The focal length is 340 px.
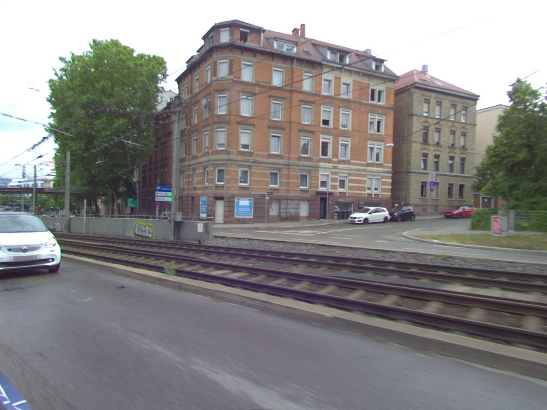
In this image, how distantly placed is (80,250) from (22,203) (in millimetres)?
67173

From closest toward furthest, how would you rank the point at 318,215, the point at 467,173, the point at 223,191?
1. the point at 223,191
2. the point at 318,215
3. the point at 467,173

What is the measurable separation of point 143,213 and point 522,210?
51.8m

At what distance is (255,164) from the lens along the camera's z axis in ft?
111

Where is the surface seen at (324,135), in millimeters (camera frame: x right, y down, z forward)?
(5482, -7278, 36962)

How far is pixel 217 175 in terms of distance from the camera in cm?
3368

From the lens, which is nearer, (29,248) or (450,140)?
(29,248)

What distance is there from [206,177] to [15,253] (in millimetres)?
26968

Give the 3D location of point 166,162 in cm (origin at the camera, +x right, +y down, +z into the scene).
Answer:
(-1467, -563, 4636)

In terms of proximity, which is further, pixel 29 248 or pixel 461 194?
pixel 461 194

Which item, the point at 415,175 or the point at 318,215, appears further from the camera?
the point at 415,175

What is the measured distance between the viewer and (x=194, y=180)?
125 feet

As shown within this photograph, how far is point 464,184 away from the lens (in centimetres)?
4557

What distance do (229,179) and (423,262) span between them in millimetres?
24338

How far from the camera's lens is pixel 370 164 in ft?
129

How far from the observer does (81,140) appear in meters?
38.4

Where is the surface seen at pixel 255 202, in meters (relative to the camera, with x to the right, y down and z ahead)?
(-1.84, -0.25, 33.86)

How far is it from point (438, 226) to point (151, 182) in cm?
4075

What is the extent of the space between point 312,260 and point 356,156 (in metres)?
29.4

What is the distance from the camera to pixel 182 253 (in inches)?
526

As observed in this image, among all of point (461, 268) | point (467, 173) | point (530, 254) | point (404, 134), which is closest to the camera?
point (461, 268)

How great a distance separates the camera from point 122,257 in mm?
12720

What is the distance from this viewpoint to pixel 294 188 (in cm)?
3558
